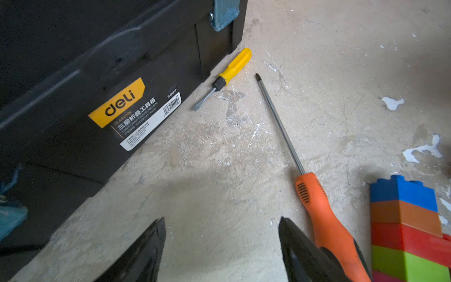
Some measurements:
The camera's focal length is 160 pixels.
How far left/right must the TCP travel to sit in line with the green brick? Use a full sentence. Compared with the fingertips, the green brick sits off to the side by 14 cm to the right.
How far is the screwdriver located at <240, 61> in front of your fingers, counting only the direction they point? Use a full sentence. The approach-axis offset between the TCP and the screwdriver located at <240, 61> is 19 cm.
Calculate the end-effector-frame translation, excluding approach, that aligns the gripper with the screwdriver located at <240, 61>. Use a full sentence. The horizontal and vertical correction to target the screwdriver located at <240, 61> is 2 cm to the right and 8 cm up.
